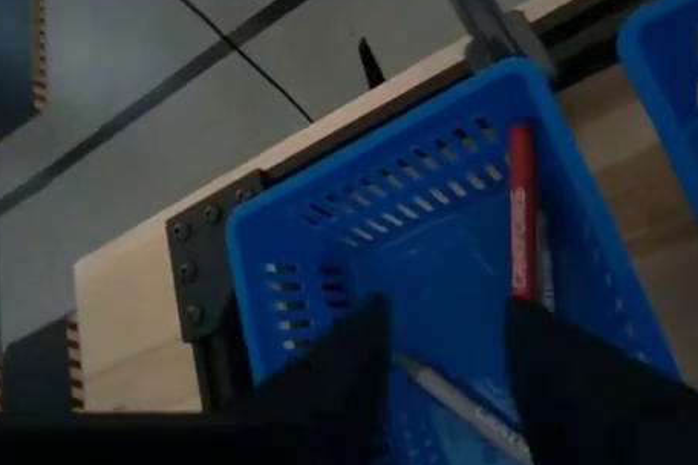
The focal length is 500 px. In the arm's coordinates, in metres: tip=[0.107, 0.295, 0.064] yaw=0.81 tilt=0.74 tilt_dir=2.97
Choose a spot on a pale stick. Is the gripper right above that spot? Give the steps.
Pale stick: pixel (446, 398)
Going straight down, the gripper lands at: (534, 337)
Error right in the picture ≈ -0.032 m
Error up in the picture ≈ -0.020 m
Picture right, in the arm's axes = (cos(yaw), sin(yaw)) = (cos(0.81), sin(0.81)) = (0.689, 0.724)
Picture up, in the arm's axes = (-sin(yaw), cos(yaw)) = (-0.724, 0.689)
Move = error right × picture right + error up × picture up = -0.032 × (0.689, 0.724) + (-0.020) × (-0.724, 0.689) = (-0.008, -0.037) m
Target = tip + move = (0.107, 0.295) + (-0.008, -0.037) = (0.099, 0.258) m
Distance to move = √((-0.008)² + (-0.037)²) = 0.038 m
Lined up (within 0.02 m)? 0.038 ≥ 0.02, so no
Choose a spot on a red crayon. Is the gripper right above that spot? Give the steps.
Red crayon: pixel (518, 233)
Going straight down, the gripper lands at: (534, 337)
Error right in the picture ≈ 0.006 m (measured in the arm's xy plane; from this camera angle, the point appears left of the landing spot)
Error up in the picture ≈ 0.027 m
Picture right, in the arm's axes = (cos(yaw), sin(yaw)) = (cos(0.81), sin(0.81)) = (0.689, 0.724)
Picture up, in the arm's axes = (-sin(yaw), cos(yaw)) = (-0.724, 0.689)
Move = error right × picture right + error up × picture up = 0.006 × (0.689, 0.724) + 0.027 × (-0.724, 0.689) = (-0.015, 0.023) m
Target = tip + move = (0.107, 0.295) + (-0.015, 0.023) = (0.092, 0.318) m
Distance to move = √((-0.015)² + 0.023²) = 0.027 m
Lined up (within 0.02 m)? 0.027 ≥ 0.02, so no
